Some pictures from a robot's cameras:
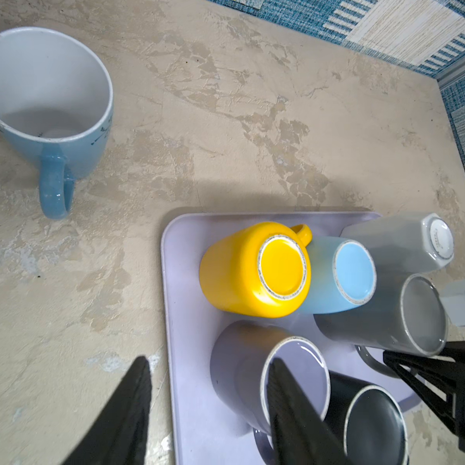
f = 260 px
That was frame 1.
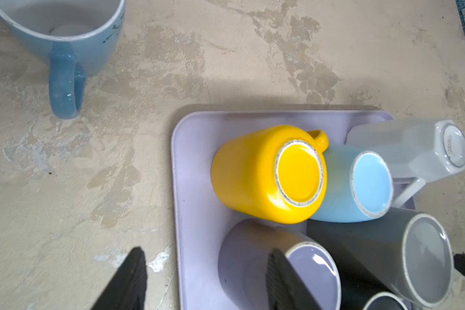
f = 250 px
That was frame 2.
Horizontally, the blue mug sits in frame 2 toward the right.
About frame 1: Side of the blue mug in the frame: left.
